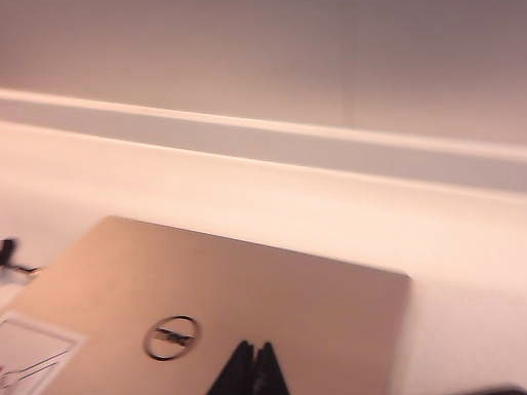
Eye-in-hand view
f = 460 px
The gripper-frame move from the fingertips to the red-white sticker at pixel (8,366) is 21.2 centimetres left, 21.7 centimetres down and 15.7 centimetres forward.
